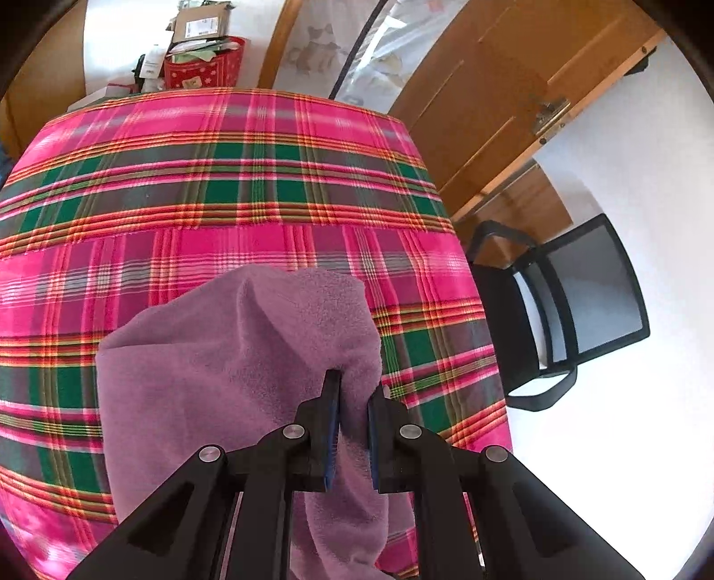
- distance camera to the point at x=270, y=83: 94.1 cm
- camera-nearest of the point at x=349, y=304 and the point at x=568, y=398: The point at x=349, y=304
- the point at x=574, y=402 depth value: 69.7 cm
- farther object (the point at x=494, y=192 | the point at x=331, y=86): The point at x=331, y=86
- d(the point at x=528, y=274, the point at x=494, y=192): 40.4 cm
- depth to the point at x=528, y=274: 87.3 cm
